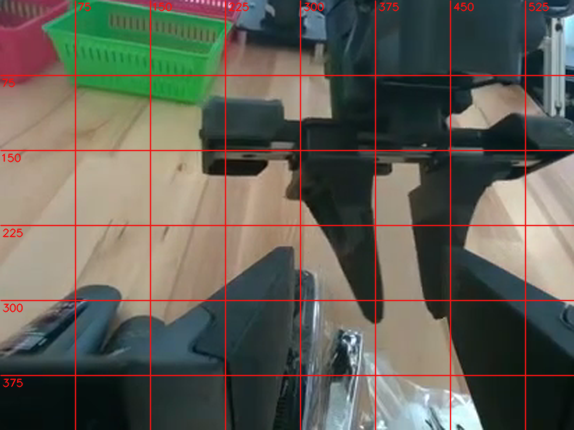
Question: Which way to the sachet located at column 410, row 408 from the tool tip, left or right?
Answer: Right.

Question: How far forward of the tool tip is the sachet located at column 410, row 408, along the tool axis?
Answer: Roughly 8.0 centimetres.

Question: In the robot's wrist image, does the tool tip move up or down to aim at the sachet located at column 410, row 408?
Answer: Head down to aim at the sachet located at column 410, row 408.

